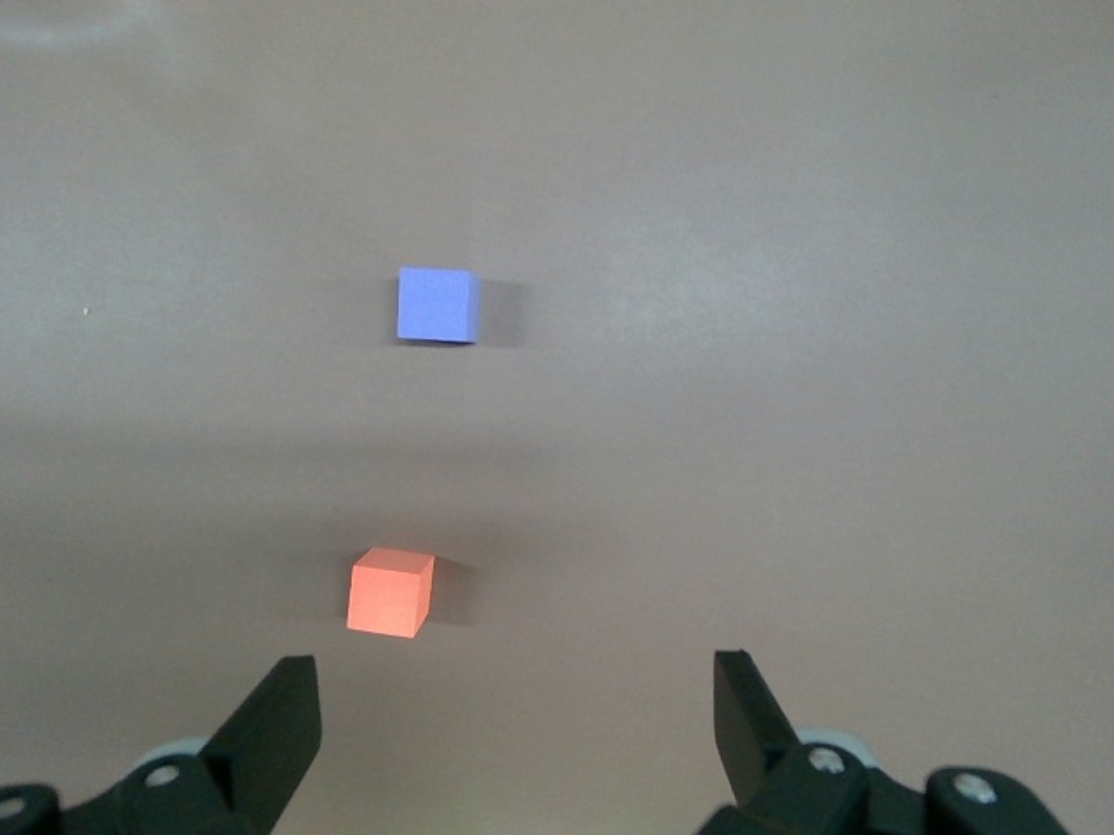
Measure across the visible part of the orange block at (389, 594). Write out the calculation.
Physical size ≈ 8.0 cm
Edges: (385, 634), (395, 550)
Apparent size = sqrt((395 - 385)^2 + (634 - 550)^2) = 85 px
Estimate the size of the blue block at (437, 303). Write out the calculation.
Physical size ≈ 6.6 cm
Edges: (399, 302), (478, 306)
Apparent size = sqrt((478 - 399)^2 + (306 - 302)^2) = 79 px
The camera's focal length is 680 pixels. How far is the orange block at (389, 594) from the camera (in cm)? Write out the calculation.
Distance = focal length * physical size / apparent size = 680 * 8.0 / 85 = 64.0 cm
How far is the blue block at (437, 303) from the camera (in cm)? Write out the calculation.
Distance = focal length * physical size / apparent size = 680 * 6.6 / 79 = 56.8 cm
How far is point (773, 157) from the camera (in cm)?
60.5
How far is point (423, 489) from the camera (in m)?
0.657
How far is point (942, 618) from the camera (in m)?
0.649
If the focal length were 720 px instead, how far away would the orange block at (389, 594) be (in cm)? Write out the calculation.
Distance = focal length * physical size / apparent size = 720 * 8.0 / 85 = 67.8 cm
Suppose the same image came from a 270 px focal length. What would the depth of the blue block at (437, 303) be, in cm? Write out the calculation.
Distance = focal length * physical size / apparent size = 270 * 6.6 / 79 = 22.6 cm
